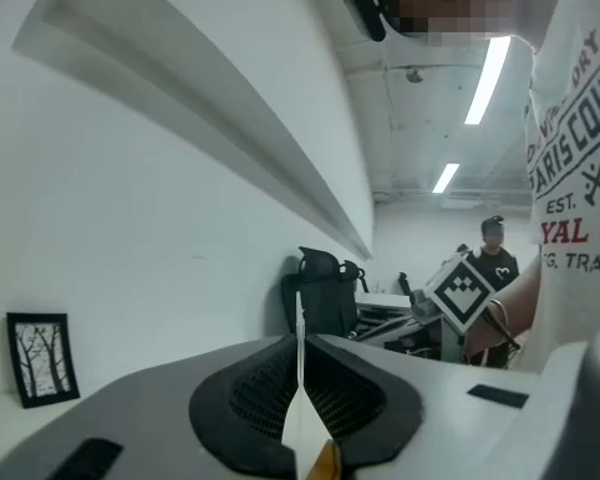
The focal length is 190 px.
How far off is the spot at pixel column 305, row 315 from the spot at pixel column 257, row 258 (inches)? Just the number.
14.5

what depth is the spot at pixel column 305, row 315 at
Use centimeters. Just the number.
83.6

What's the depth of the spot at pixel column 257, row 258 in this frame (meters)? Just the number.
0.694

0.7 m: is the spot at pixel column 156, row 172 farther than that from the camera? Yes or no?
no

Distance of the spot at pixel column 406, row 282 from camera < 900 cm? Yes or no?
yes

